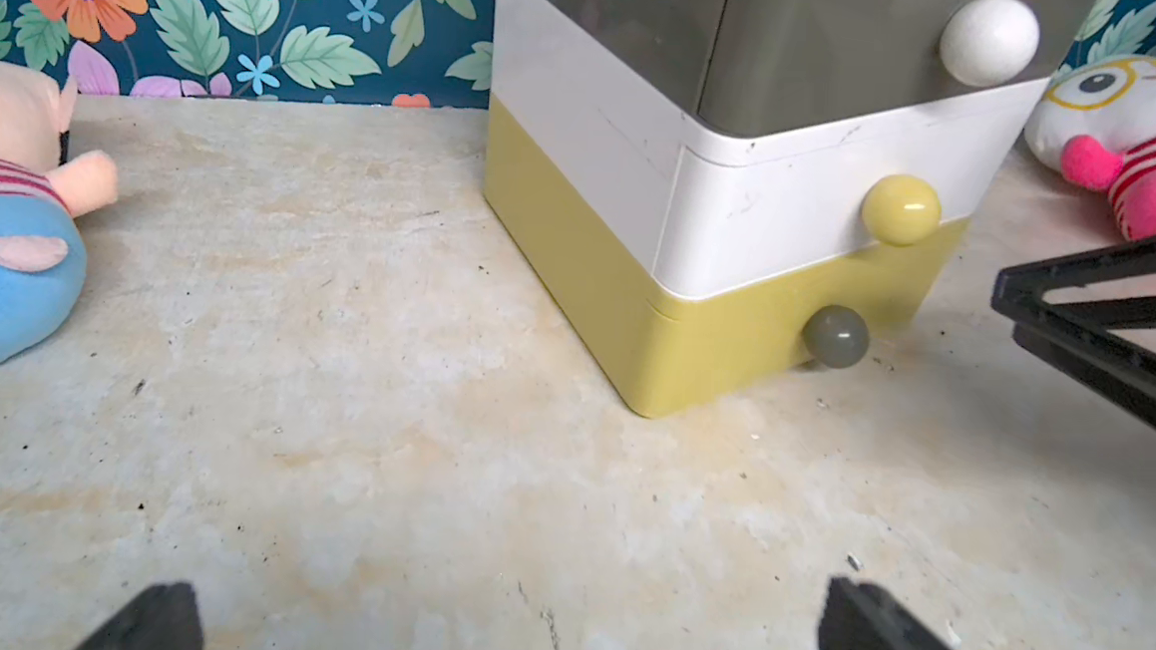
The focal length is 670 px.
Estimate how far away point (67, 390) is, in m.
0.31
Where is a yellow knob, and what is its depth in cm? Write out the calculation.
Position in the image: (900, 210)
Edges: (884, 177), (917, 242)
Span in pixels = √((917 - 884)² + (242 - 177)²) = 73 px
Real span ≈ 2.8 cm
Depth = focal length · real span / span in pixels = 670 · 2.8 / 73 = 25.7 cm
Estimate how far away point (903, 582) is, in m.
0.27
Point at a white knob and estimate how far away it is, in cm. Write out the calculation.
Position in the image: (989, 38)
Edges: (958, 9), (1021, 72)
Span in pixels = √((1021 - 958)² + (72 - 9)²) = 89 px
Real span ≈ 2.9 cm
Depth = focal length · real span / span in pixels = 670 · 2.9 / 89 = 21.8 cm
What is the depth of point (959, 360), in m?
0.37
